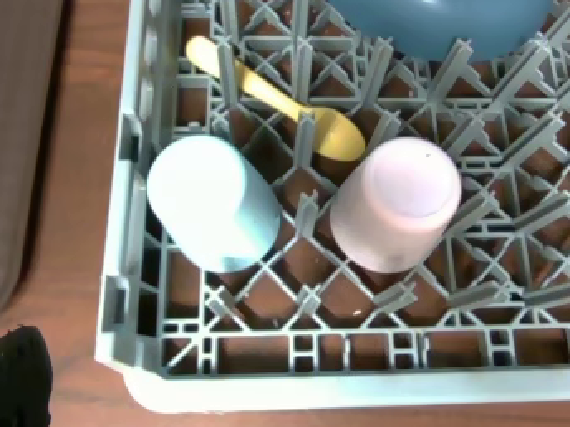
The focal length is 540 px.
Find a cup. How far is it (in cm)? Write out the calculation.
Position in the image: (214, 202)
Edge pixels: (175, 239), (251, 168)
Apparent span = sqrt((251 - 175)^2 + (239 - 168)^2) = 104 px
Physical span: about 5.9 cm
Distance from the camera = focal length * physical span / apparent span = 540 * 5.9 / 104 = 30.6 cm
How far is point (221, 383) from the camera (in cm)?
33.4
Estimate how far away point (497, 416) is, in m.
0.364
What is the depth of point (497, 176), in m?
0.404
